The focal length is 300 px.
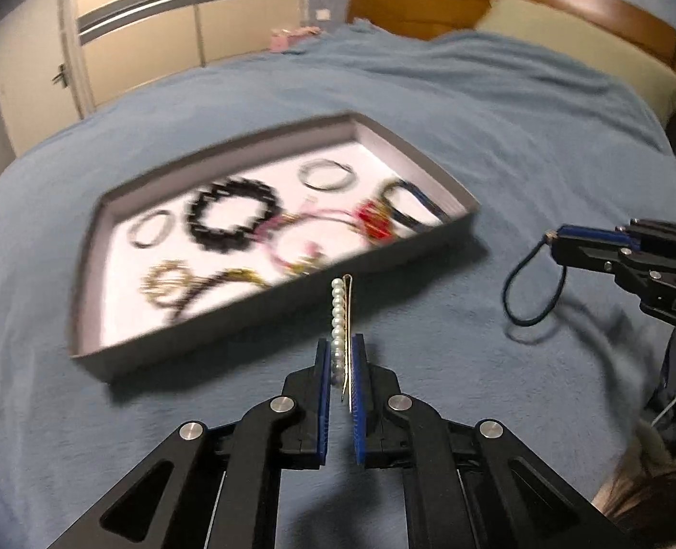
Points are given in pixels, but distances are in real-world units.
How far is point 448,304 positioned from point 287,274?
4.25 inches

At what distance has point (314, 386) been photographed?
0.298ft

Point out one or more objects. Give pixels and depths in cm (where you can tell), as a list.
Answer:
- bed [102, 437]
- pearl hair clip [341, 315]: 13.6 cm
- tray [265, 300]: 15.2 cm

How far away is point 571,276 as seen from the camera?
0.191 m

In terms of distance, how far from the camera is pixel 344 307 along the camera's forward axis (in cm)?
14.0

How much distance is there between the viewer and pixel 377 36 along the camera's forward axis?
972mm

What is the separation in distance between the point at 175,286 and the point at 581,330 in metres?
0.295

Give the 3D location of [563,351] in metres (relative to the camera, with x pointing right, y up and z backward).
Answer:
(0.150, -0.051, -0.151)

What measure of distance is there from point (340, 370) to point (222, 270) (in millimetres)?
120

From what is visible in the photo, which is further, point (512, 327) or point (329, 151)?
point (329, 151)

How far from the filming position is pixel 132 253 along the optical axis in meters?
0.209

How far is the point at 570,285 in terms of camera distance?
0.186 m

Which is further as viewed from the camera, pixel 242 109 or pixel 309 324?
pixel 242 109

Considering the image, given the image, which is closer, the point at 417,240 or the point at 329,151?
the point at 417,240

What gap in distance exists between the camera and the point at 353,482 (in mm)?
115

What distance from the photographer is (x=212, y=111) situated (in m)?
0.453

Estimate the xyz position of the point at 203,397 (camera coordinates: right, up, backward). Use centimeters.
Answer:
(-7.5, -6.8, -14.3)

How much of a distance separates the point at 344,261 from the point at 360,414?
0.093m
